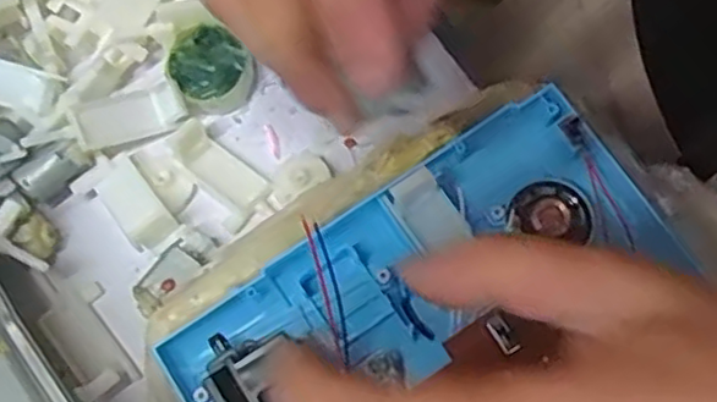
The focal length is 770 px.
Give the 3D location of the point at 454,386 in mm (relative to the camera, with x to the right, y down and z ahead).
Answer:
(20, 38, 156)

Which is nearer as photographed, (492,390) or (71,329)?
(492,390)

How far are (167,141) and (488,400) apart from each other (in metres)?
0.196

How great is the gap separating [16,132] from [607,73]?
0.266m

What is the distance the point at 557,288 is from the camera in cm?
18.0

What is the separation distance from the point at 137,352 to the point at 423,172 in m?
0.130

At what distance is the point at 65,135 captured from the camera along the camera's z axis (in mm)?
295

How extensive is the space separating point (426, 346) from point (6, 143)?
0.171 meters

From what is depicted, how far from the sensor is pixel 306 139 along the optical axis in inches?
12.31

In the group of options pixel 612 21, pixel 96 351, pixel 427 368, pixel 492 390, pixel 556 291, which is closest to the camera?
pixel 492 390

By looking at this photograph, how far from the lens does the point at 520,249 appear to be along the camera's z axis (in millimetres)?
190

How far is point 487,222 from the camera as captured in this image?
261 mm

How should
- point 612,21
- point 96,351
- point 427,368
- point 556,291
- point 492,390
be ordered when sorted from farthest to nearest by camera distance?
point 612,21 > point 96,351 > point 427,368 > point 556,291 > point 492,390

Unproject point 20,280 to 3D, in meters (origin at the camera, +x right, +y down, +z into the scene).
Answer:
(-0.125, 0.030, 0.290)

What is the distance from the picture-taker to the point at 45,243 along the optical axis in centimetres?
29.3

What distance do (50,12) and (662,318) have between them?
0.864ft

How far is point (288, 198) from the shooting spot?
30.4 cm

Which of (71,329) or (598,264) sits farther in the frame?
(71,329)

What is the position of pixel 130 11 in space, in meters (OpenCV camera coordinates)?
(-0.091, -0.076, 0.311)

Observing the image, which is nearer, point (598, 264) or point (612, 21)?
point (598, 264)

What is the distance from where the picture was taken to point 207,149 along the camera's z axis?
0.309 metres

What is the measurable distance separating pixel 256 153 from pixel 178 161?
0.031 metres

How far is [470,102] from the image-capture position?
276 mm
